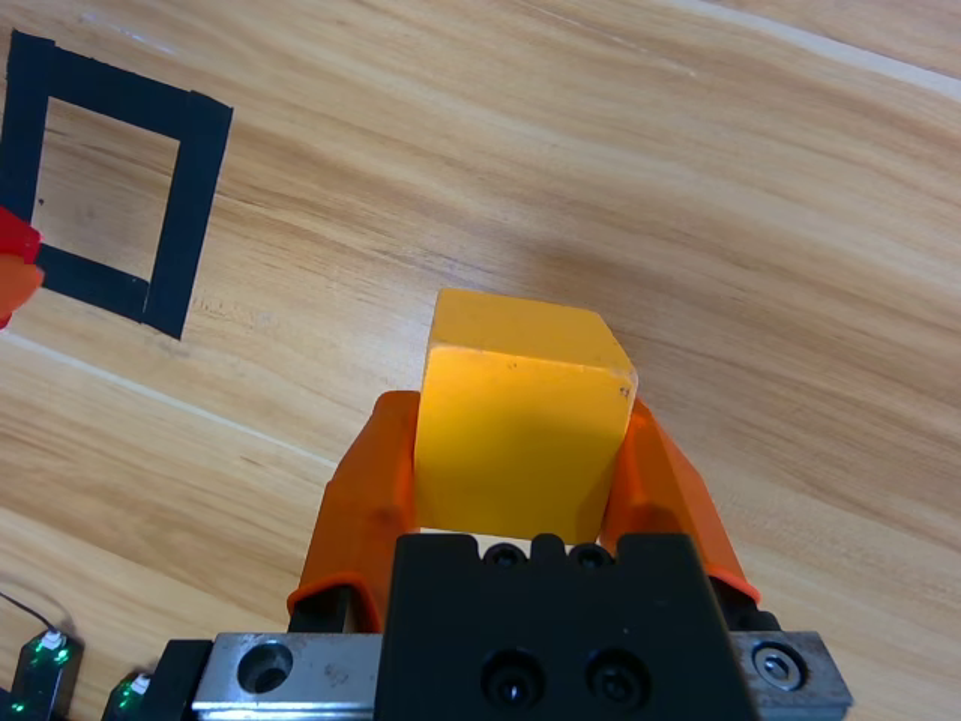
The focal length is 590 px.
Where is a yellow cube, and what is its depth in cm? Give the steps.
Location: (529, 379)
Edge pixels: (421, 405), (623, 434)
Apparent size = sqrt((623 - 421)^2 + (434 - 405)^2) = 204 px
Physical size: about 4.2 cm
Depth = focal length * physical size / apparent size = 590 * 4.2 / 204 = 12.1 cm
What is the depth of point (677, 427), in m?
0.238
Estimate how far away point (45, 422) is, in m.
0.282
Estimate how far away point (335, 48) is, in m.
0.227
